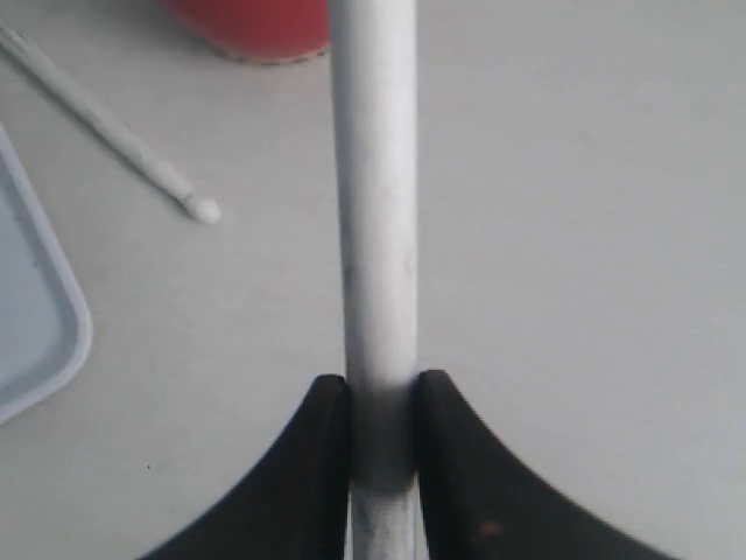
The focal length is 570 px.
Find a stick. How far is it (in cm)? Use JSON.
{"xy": [374, 57], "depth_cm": 8.7}
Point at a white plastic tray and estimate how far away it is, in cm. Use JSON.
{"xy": [44, 317], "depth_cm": 29.8}
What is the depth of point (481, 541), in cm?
6.3
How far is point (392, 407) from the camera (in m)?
0.10
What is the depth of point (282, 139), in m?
0.31
